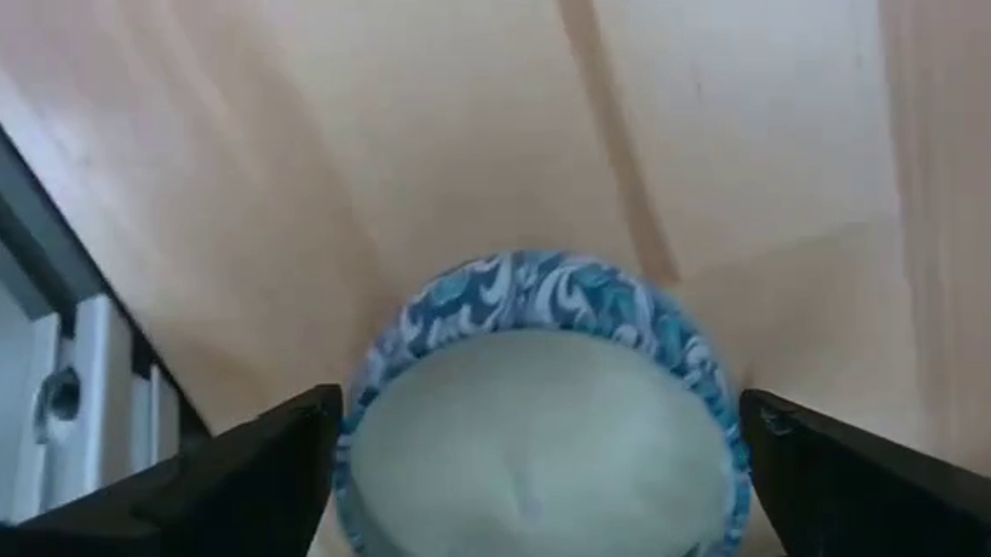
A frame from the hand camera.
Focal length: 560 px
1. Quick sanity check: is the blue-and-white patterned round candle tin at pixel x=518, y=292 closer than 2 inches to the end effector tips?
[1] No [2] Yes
[2]
